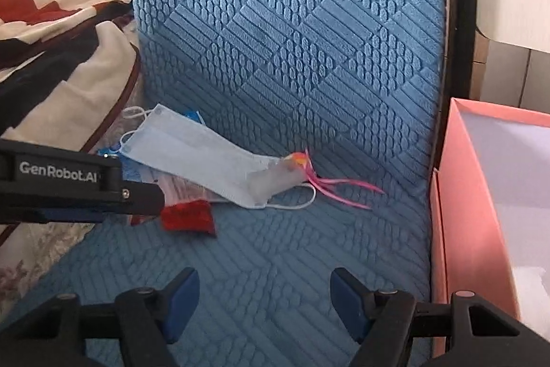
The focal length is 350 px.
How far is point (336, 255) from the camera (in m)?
0.313
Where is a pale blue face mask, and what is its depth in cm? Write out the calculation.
Pixel: (206, 164)
Endpoints: (136, 129), (286, 190)
Span in the image = sqrt((286 - 136)^2 + (190 - 129)^2) = 162 px
Actual span: about 19.0 cm
Depth = focal length * actual span / span in the image = 350 * 19.0 / 162 = 41.0 cm
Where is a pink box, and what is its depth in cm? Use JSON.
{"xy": [473, 258], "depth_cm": 19.2}
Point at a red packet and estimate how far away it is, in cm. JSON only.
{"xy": [188, 218], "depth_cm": 35.5}
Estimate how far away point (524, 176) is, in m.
0.308
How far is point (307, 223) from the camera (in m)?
0.352
